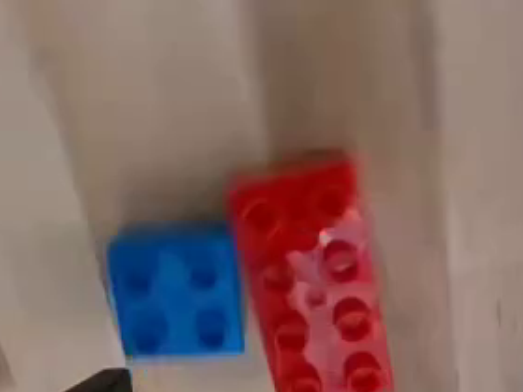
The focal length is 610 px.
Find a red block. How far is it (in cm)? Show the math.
Location: (301, 232)
Endpoints: (251, 298), (372, 269)
Size in the image = sqrt((372 - 251)**2 + (298 - 269)**2) = 124 px
True size ~ 3.1 cm
Depth = focal length * true size / size in the image = 610 * 3.1 / 124 = 15.2 cm
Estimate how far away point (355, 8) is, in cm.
14.9
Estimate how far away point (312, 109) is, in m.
0.158
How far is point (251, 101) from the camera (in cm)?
15.7
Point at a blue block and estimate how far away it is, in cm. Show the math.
Location: (174, 266)
Endpoints: (112, 298), (240, 288)
Size in the image = sqrt((240 - 112)**2 + (298 - 288)**2) = 128 px
True size ~ 3.3 cm
Depth = focal length * true size / size in the image = 610 * 3.3 / 128 = 15.7 cm
